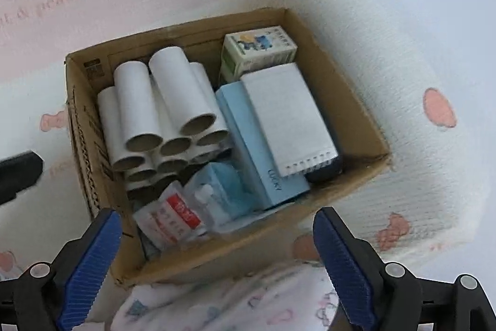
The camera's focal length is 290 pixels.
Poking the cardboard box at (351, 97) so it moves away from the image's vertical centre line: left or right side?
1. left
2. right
1
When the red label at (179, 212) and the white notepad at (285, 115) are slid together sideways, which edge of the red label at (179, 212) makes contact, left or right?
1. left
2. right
2
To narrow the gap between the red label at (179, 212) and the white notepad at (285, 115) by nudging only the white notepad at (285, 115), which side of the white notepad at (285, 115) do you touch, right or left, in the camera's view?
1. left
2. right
2
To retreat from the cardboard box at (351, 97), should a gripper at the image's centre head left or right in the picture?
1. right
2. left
2
